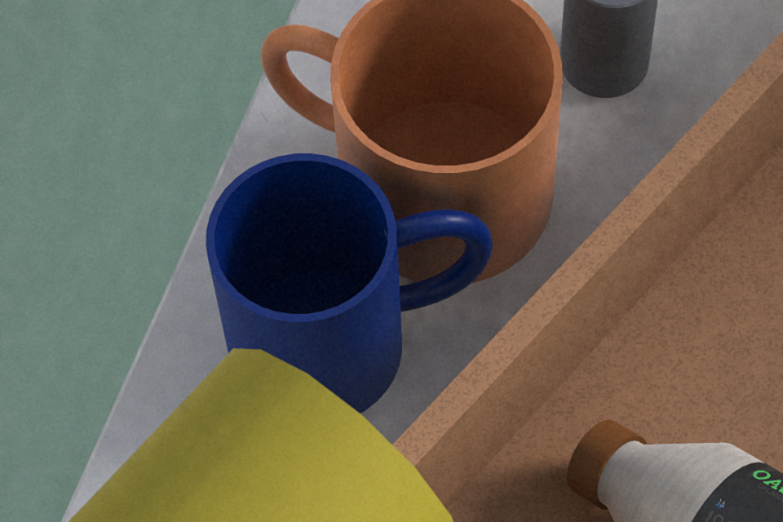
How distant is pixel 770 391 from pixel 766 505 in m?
0.102

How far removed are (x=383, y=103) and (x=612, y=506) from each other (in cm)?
19.7

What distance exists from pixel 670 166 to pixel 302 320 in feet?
0.488

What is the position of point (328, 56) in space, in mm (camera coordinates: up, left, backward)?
(76, 24, -844)

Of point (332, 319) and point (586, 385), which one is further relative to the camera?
point (586, 385)

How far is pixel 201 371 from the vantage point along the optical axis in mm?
869

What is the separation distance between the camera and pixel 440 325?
875 mm

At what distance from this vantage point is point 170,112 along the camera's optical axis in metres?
1.529

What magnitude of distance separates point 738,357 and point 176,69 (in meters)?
0.728

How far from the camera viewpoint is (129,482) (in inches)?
19.19

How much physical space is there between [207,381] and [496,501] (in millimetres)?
346

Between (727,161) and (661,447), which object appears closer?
(661,447)

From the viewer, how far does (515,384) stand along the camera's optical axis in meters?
0.806

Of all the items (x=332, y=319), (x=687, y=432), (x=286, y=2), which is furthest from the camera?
(x=286, y=2)

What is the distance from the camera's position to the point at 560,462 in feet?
2.768

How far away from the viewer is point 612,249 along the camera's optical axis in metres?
0.803

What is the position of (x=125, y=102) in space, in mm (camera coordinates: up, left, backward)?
(101, 169, -1430)

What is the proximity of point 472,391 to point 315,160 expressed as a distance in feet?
0.333

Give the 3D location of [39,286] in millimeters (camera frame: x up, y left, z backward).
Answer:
(-16, 215, -1376)

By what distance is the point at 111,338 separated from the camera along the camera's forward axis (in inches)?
61.13

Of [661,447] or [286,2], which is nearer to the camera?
[661,447]

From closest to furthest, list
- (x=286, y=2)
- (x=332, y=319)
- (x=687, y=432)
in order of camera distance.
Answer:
(x=332, y=319), (x=687, y=432), (x=286, y=2)

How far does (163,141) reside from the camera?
5.033 feet
